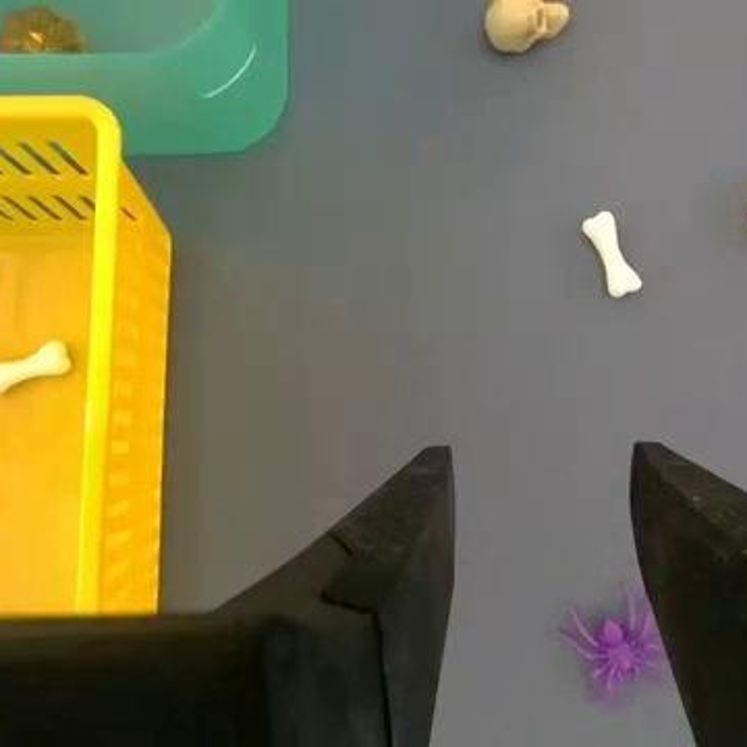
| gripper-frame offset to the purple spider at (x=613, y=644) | 2.9 cm to the right, 8.3 cm down, 5.5 cm forward |
